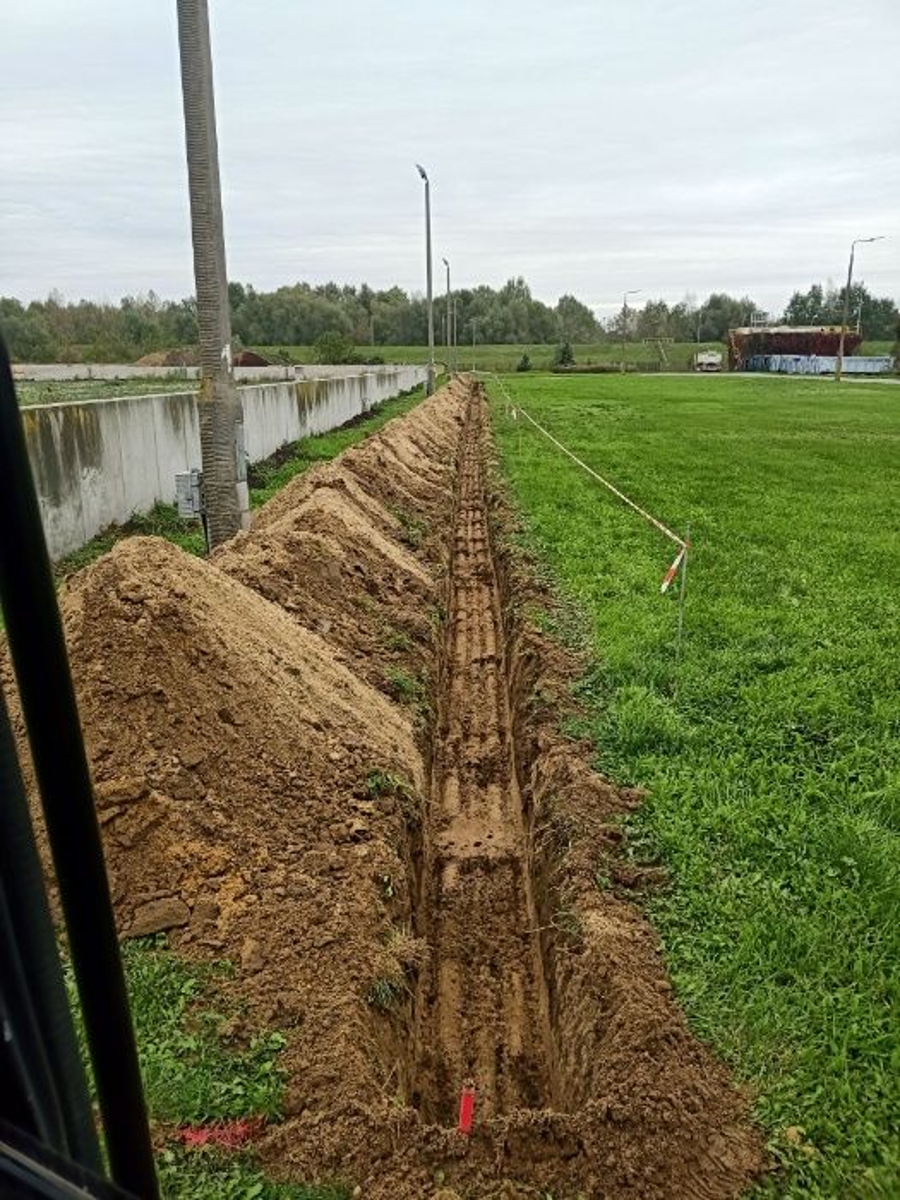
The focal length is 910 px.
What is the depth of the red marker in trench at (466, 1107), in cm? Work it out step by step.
Edges: (468, 1084), (464, 1134)
Physical size ≈ 21.2 cm
Size in pixels = √((468 − 464)² + (1134 − 1084)²) = 50 px
Depth = focal length × physical size / size in pixels = 910 × 21.2 / 50 = 385.8 cm
